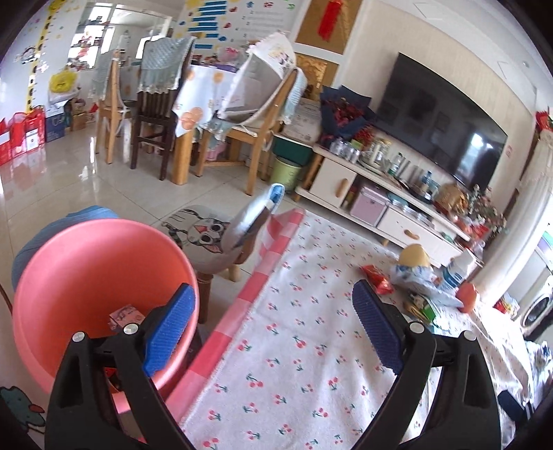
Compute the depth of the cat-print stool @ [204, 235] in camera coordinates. 60 cm
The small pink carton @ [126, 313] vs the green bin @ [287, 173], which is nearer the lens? the small pink carton
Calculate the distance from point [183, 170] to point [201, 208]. 70 cm
